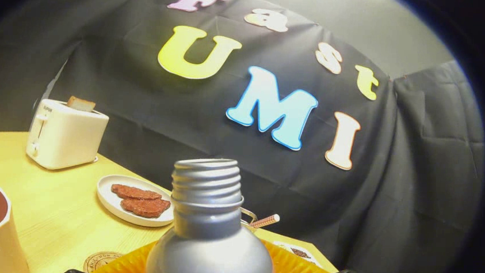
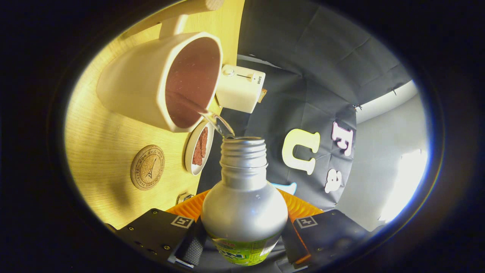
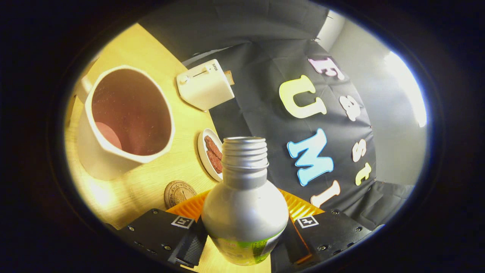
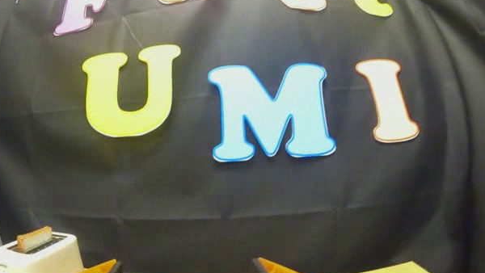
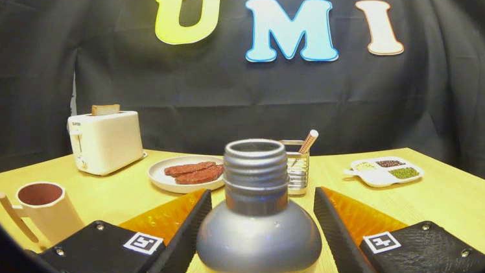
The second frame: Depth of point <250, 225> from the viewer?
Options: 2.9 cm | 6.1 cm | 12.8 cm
6.1 cm
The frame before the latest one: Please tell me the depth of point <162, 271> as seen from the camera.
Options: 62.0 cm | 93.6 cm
62.0 cm
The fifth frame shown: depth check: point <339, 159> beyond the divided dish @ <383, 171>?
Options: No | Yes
Yes
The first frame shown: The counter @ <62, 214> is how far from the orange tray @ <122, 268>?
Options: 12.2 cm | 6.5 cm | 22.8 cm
22.8 cm
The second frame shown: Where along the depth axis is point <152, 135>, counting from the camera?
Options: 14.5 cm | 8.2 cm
14.5 cm
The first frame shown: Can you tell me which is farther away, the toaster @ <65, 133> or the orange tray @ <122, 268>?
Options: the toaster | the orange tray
the toaster
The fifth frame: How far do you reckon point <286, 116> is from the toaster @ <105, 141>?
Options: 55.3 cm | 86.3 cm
55.3 cm
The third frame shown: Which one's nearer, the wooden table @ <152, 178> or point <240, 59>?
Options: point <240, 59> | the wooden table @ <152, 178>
the wooden table @ <152, 178>
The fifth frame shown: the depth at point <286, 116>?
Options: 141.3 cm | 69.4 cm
69.4 cm
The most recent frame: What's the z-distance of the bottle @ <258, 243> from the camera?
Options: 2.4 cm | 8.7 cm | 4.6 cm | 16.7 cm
8.7 cm
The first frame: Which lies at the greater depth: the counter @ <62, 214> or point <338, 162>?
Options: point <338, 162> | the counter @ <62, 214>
point <338, 162>
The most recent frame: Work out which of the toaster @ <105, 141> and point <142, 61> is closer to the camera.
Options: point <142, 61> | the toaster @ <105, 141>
the toaster @ <105, 141>
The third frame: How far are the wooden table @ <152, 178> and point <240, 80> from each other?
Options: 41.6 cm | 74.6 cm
74.6 cm
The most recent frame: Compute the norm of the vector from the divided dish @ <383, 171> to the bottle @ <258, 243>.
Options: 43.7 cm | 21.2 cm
43.7 cm
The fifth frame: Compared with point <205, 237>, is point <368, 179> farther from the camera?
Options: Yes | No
Yes
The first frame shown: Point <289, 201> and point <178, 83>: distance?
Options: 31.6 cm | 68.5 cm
68.5 cm
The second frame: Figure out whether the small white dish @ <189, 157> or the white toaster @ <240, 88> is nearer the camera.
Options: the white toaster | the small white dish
the small white dish
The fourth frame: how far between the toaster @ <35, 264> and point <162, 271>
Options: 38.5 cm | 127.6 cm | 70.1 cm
38.5 cm
